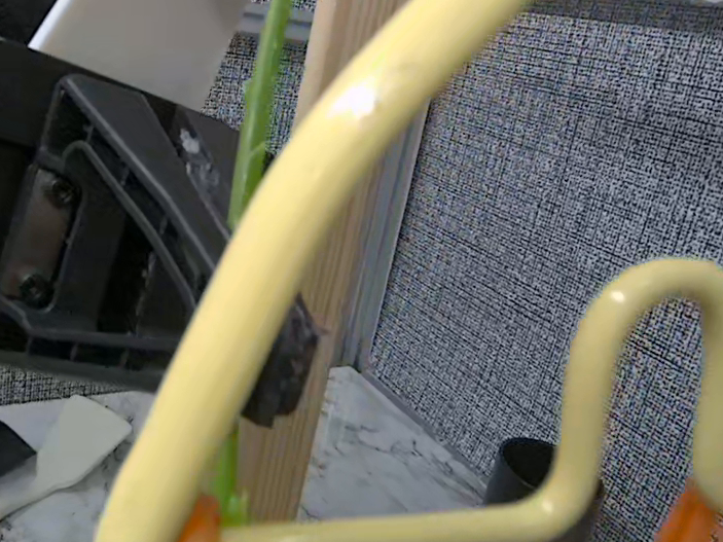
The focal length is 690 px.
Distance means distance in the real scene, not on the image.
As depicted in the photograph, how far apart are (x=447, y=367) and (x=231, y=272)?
0.834 meters

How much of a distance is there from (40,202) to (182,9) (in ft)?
0.199

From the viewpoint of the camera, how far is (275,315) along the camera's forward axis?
63 millimetres

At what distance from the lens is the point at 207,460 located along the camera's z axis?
64mm

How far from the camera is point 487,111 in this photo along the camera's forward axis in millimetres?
828

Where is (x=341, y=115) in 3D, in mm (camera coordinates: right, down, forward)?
(-2, -13, 61)

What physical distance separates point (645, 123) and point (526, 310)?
21.2cm

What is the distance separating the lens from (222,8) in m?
0.174

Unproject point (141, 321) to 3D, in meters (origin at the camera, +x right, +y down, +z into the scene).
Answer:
(-0.052, 0.011, 0.154)

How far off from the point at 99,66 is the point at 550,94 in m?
0.655

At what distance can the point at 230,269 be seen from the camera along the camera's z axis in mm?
62

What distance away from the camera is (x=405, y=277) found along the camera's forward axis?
940mm

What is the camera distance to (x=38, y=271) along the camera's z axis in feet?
0.482

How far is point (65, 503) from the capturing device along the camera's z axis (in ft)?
1.852

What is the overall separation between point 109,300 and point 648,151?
0.630 metres

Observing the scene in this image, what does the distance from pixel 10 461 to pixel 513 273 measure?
54.8 cm

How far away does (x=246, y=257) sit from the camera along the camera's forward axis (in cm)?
6.2

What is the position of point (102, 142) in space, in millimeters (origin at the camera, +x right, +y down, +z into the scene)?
(-56, -26, 140)
